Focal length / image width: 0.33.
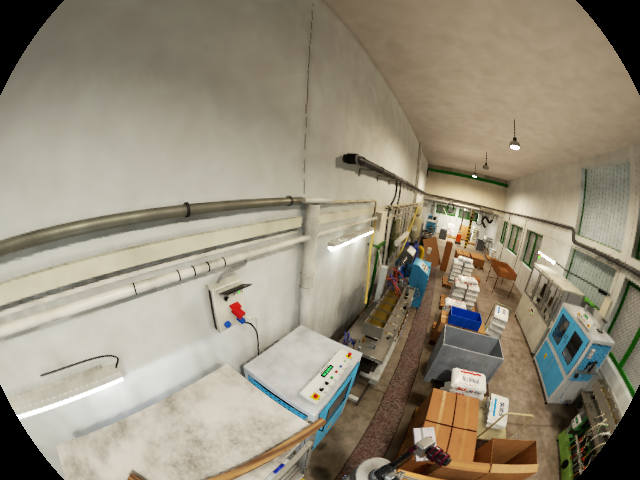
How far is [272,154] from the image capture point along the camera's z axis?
5.365 feet

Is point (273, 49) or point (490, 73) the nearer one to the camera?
point (273, 49)

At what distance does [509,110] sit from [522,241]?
25.913 feet

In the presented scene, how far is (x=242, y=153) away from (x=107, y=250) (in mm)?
1115

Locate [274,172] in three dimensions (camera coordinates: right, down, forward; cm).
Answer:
(-38.7, -57.5, 171.1)

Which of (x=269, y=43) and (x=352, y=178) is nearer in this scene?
(x=269, y=43)

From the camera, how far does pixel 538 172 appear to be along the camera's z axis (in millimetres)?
5576

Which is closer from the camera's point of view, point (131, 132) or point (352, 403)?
point (131, 132)

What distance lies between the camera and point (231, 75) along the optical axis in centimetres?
107.1

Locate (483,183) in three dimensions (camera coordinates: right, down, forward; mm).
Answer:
(11381, -3933, 11284)

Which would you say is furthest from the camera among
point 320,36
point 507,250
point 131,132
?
point 507,250

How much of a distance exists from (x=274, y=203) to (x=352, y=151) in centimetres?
173.6

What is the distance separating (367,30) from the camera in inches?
74.88

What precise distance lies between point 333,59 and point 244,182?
6.442ft

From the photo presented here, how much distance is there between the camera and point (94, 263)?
631mm

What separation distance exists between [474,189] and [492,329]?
12.179 m

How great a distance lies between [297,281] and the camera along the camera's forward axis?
2390 mm

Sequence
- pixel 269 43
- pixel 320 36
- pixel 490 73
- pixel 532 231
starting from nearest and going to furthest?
pixel 269 43 → pixel 320 36 → pixel 490 73 → pixel 532 231

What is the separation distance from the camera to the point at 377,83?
3120 mm

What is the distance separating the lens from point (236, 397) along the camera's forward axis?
0.945 m

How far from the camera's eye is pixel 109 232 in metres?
0.725

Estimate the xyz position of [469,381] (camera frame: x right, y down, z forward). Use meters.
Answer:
(2.188, 2.071, 2.050)

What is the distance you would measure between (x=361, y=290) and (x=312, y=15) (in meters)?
5.049
